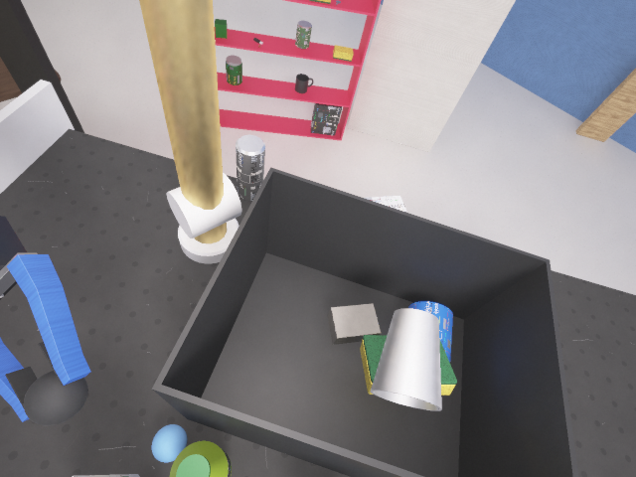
The distance from the camera to the can @ (x=249, y=165) is 24.8 inches.
As the crow flies, the point at (x=221, y=235) to the cup @ (x=410, y=362) is 14.8 inches.
Seen from the camera, the ball @ (x=169, y=442) lies at a depth of 17.1 inches.
From the can @ (x=249, y=165) to the ball @ (x=169, y=442) it is 17.3 inches.
Of the two, the cup @ (x=410, y=362) and the point at (x=337, y=278), the farther is the point at (x=337, y=278).
